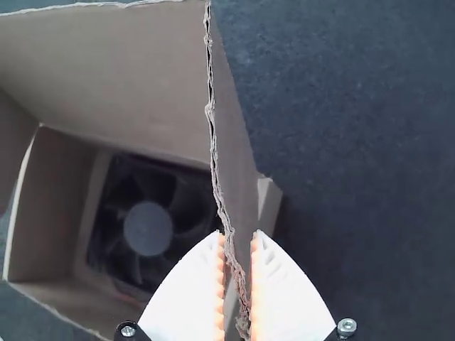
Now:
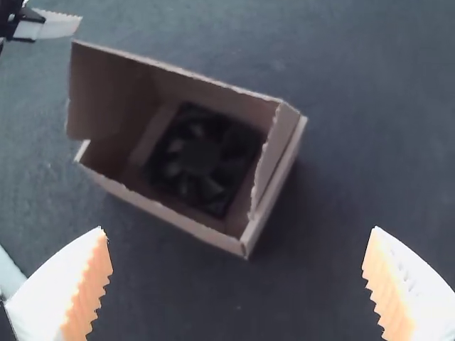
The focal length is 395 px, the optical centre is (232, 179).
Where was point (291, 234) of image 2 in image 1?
hidden
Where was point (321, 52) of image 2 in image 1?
[308, 23]
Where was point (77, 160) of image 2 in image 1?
[5, 279]
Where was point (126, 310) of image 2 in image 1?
out of view
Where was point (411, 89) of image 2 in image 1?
[444, 58]
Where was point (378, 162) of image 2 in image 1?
[408, 187]
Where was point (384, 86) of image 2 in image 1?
[406, 61]
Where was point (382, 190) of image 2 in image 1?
[415, 229]
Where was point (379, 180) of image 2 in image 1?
[410, 214]
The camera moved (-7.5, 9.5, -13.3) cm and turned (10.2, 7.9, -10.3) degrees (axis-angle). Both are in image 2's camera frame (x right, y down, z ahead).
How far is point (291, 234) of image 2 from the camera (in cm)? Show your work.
Same point in image 1: hidden, so can't triangulate
Estimated depth ~ 39.2 cm
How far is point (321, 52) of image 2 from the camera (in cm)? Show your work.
Same point in image 1: (308, 23)
Lens distortion: too large to triangulate
Estimated depth ~ 46.8 cm
